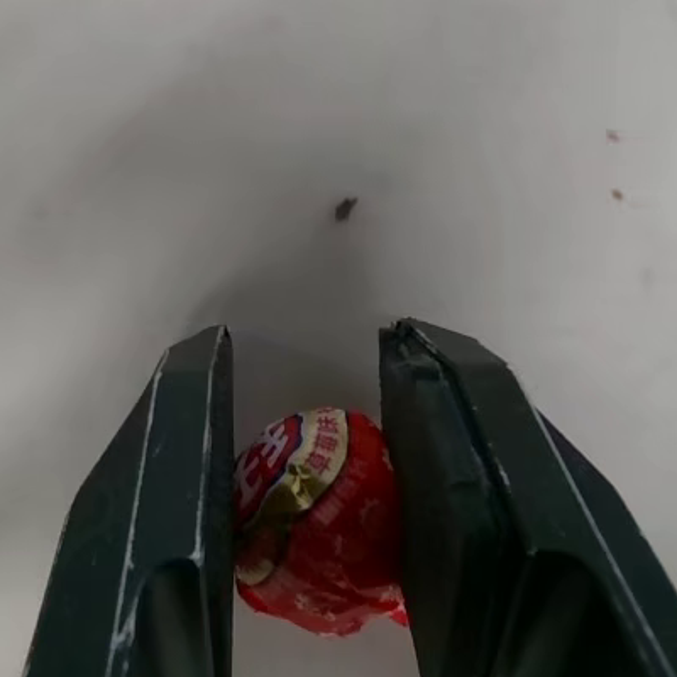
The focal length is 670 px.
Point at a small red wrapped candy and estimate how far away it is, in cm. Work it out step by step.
Position in the image: (312, 522)
Edges: (310, 412), (323, 633)
Size in the image = sqrt((323 - 310)^2 + (633 - 412)^2) = 221 px
Actual size: about 2.9 cm
Distance = focal length * actual size / size in the image = 670 * 2.9 / 221 = 8.8 cm
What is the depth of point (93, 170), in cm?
10.6
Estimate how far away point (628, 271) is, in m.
0.11
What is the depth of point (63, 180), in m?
0.10
